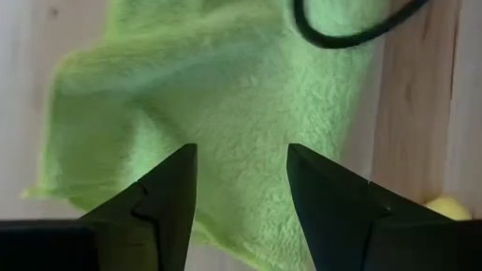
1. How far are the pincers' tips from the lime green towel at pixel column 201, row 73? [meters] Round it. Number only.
0.07
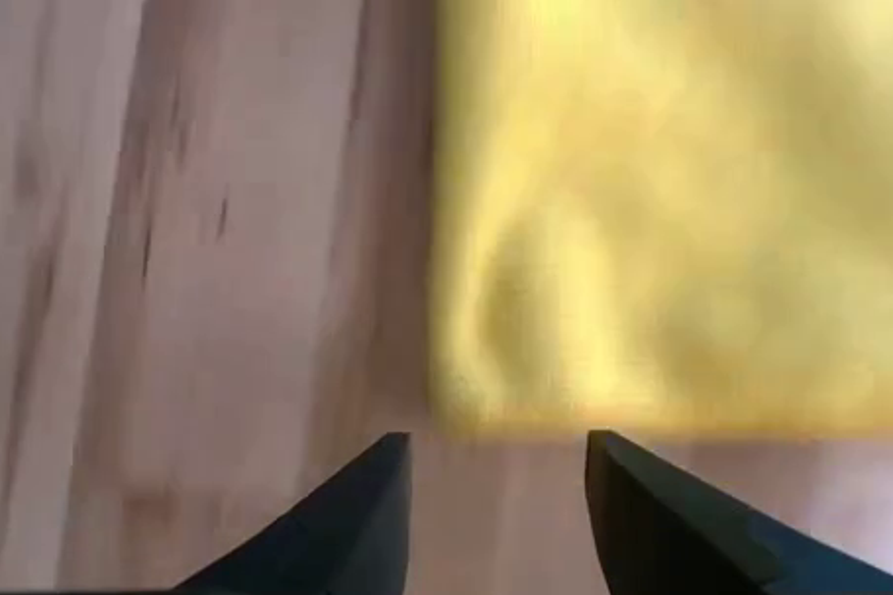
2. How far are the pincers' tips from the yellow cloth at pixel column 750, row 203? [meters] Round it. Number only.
0.09
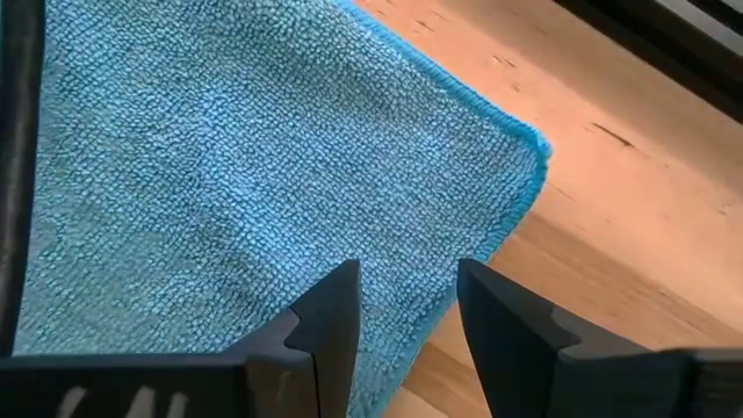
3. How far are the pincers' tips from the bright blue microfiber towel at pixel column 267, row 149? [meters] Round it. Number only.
0.06
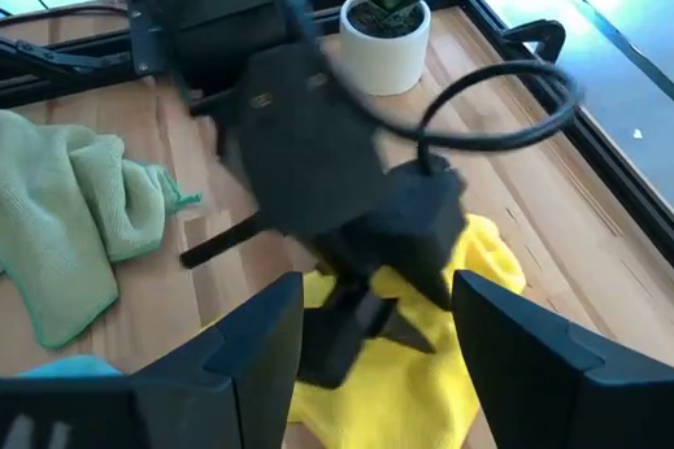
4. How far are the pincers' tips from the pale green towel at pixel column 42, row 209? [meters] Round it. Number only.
0.37
